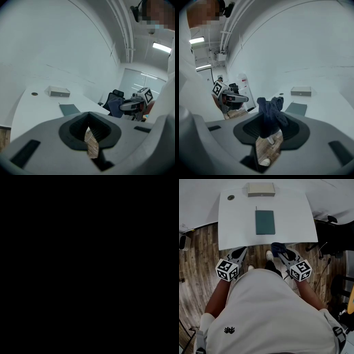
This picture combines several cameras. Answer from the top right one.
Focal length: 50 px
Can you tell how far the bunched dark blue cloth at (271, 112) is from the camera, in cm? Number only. 9.4
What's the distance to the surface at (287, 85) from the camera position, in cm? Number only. 76.5
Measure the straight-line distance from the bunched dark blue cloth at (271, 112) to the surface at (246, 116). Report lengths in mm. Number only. 45
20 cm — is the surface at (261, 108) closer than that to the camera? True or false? true
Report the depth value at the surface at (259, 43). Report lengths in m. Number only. 0.863
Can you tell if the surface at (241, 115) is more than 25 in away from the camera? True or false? true
